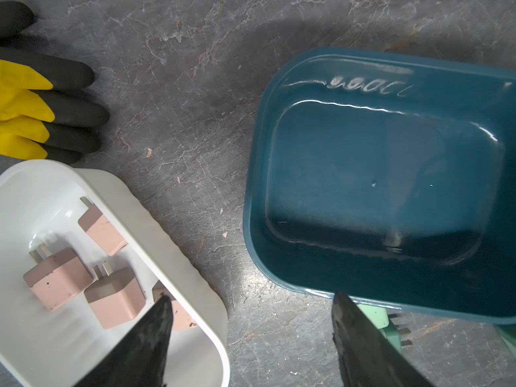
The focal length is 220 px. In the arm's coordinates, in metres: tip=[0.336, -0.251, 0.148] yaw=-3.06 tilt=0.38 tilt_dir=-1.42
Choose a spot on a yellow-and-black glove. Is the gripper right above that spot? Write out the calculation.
Yellow-and-black glove: at (1, 110)
Where the gripper would land: (250, 255)
Gap right in the picture ≈ -0.236 m
Gap up in the picture ≈ 0.113 m
Picture right, in the arm's axes = (cos(yaw), sin(yaw)) = (cos(-3.06), sin(-3.06)) = (-0.997, -0.082)
Picture up, in the arm's axes = (-sin(yaw), cos(yaw)) = (0.082, -0.997)
Move = gap right × picture right + gap up × picture up = -0.236 × (-0.997, -0.082) + 0.113 × (0.082, -0.997) = (0.245, -0.093) m
Target = tip + move = (0.336, -0.251) + (0.245, -0.093) = (0.581, -0.344) m
Distance to move = √(0.245² + (-0.093)²) = 0.262 m
Lined up (within 0.02 m)? 0.262 ≥ 0.02, so no
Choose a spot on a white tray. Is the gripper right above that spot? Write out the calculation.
White tray: at (27, 211)
Where the gripper would land: (250, 255)
Gap right in the picture ≈ -0.219 m
Gap up in the picture ≈ 0.023 m
Picture right, in the arm's axes = (cos(yaw), sin(yaw)) = (cos(-3.06), sin(-3.06)) = (-0.997, -0.082)
Picture up, in the arm's axes = (-sin(yaw), cos(yaw)) = (0.082, -0.997)
Move = gap right × picture right + gap up × picture up = -0.219 × (-0.997, -0.082) + 0.023 × (0.082, -0.997) = (0.220, -0.005) m
Target = tip + move = (0.336, -0.251) + (0.220, -0.005) = (0.556, -0.256) m
Distance to move = √(0.220² + (-0.005)²) = 0.220 m
Lined up (within 0.02 m)? 0.220 ≥ 0.02, so no
